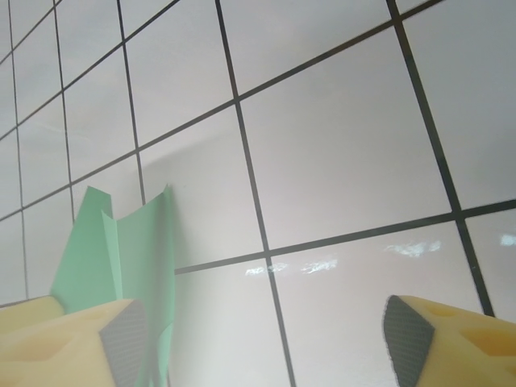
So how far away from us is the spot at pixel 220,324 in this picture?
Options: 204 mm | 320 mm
204 mm
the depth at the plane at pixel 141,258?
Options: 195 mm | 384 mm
195 mm
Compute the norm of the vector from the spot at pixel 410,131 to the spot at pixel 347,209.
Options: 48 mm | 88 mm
48 mm
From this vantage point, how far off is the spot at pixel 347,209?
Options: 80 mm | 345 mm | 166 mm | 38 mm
166 mm
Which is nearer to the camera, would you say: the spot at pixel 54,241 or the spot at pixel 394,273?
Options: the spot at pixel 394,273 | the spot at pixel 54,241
the spot at pixel 394,273
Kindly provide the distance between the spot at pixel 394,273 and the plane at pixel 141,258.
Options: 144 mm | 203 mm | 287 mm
144 mm
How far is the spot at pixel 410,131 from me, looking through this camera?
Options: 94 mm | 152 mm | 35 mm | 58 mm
152 mm
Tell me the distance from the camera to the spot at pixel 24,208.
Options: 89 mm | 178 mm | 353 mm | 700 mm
353 mm
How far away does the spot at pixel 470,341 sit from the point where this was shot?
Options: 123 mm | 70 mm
70 mm
